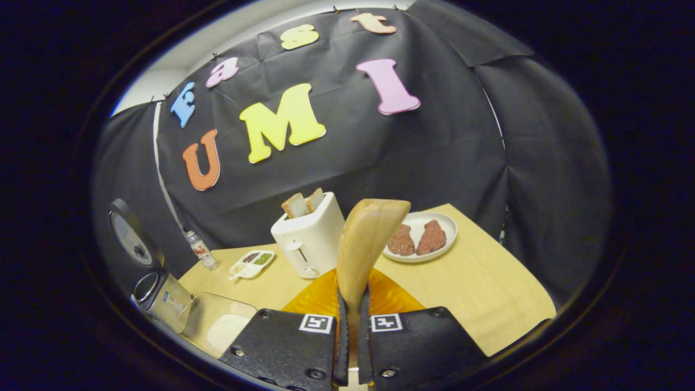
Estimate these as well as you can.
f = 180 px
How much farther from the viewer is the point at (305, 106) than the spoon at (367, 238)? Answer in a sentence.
The gap is 0.49 metres.

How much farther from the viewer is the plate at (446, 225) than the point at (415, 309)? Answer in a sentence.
The gap is 0.33 metres.

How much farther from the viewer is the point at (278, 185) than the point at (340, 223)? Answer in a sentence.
The gap is 0.20 metres.

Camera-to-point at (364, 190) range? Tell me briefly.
About 0.64 metres.

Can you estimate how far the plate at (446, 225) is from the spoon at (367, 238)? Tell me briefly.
About 0.40 metres apart.

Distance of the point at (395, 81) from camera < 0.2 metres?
nope

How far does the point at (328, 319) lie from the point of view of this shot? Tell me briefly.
Estimated at 0.06 metres.

